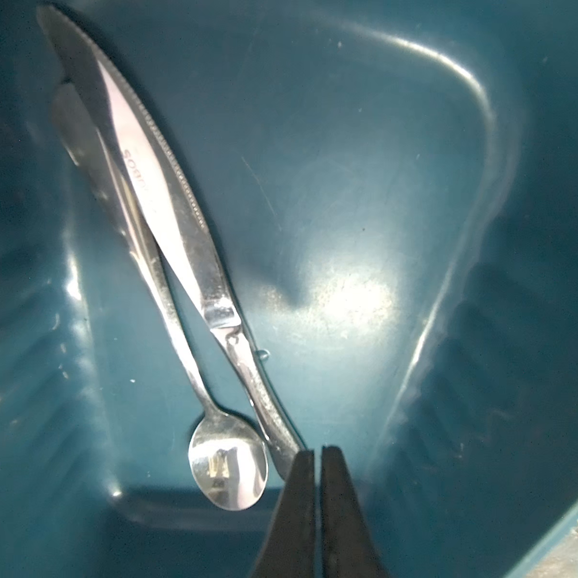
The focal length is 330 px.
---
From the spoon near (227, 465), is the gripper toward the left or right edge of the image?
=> Right.
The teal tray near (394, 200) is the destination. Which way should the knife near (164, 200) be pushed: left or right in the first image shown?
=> Right.
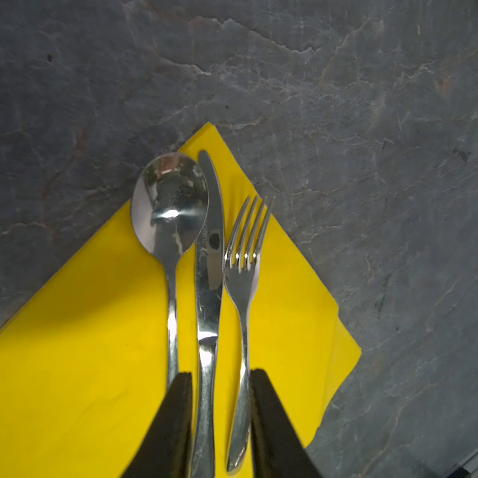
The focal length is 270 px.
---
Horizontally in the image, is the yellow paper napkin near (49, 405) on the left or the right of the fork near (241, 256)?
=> Left.
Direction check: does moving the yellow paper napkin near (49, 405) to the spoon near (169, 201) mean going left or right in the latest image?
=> Right.
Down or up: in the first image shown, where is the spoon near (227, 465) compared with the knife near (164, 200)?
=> Down.
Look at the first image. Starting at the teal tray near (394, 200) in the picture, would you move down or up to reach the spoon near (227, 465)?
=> Down.
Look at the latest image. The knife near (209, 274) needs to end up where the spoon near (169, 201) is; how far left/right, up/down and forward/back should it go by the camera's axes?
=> 1.7 centimetres left, 3.3 centimetres up and 2.1 centimetres back.
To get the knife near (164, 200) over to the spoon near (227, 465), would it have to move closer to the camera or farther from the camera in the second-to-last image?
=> Farther.
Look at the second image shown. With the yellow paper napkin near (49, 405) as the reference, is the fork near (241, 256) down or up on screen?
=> Up.
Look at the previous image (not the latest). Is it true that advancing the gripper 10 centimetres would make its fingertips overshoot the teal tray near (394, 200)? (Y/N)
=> Y.
